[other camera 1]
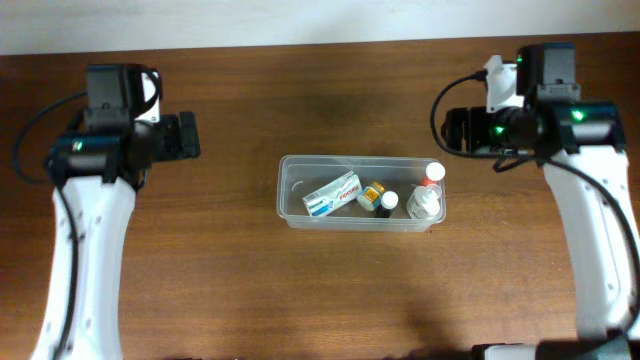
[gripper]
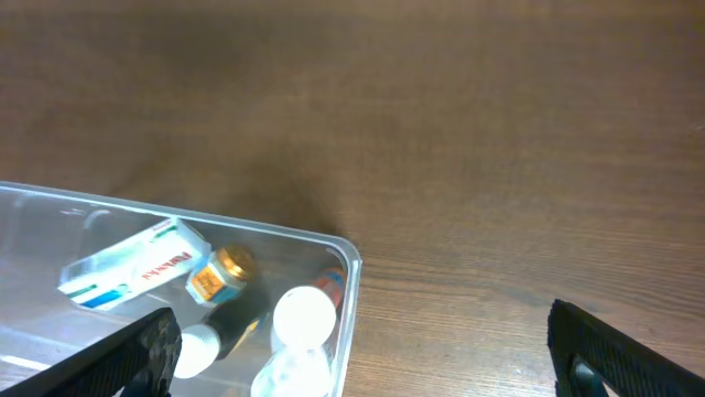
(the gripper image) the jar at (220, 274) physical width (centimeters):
6.0
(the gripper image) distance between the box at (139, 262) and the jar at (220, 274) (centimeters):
7.4
